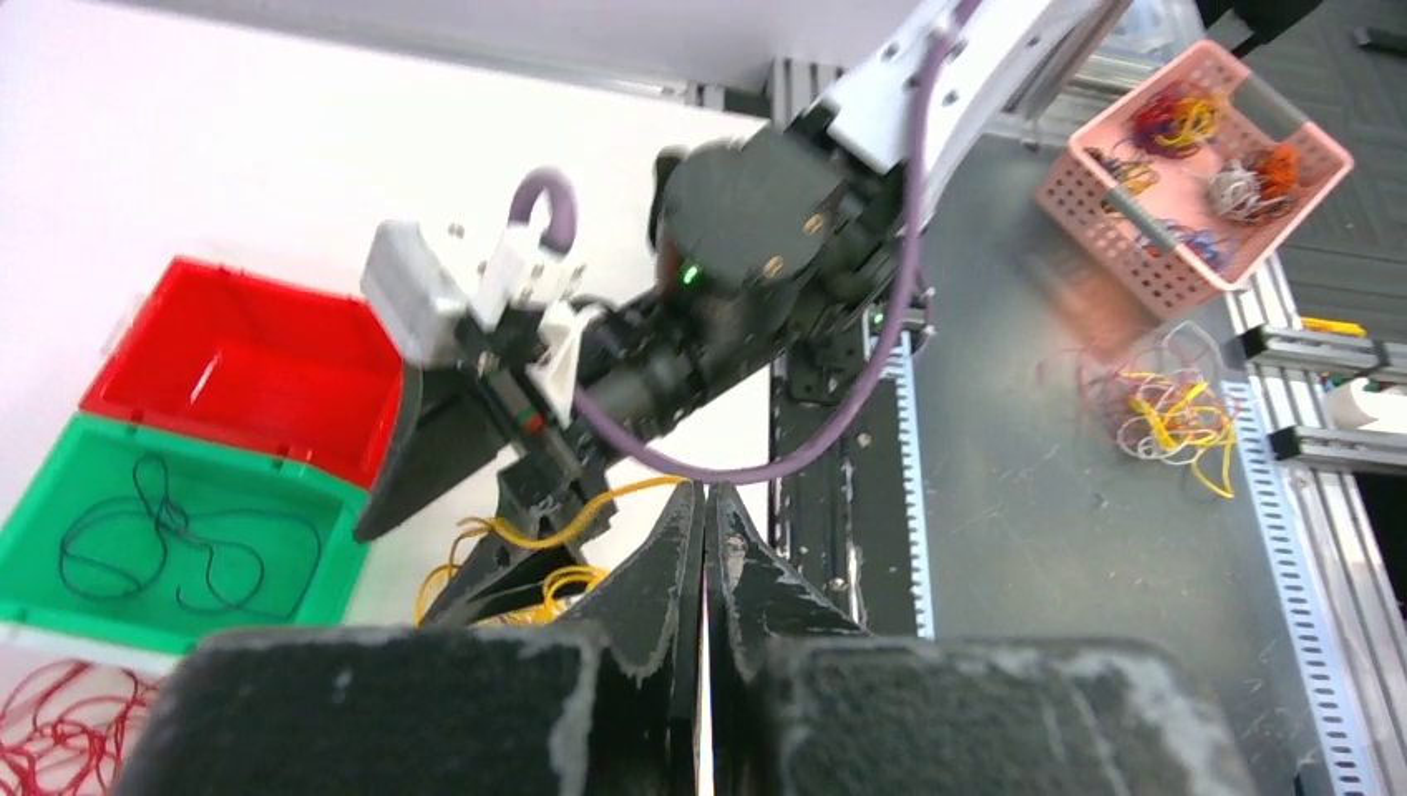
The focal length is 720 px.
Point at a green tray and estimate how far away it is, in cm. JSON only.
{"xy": [241, 572], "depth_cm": 48.0}
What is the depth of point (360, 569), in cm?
50.1
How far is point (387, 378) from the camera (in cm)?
55.6
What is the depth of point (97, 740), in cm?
42.8
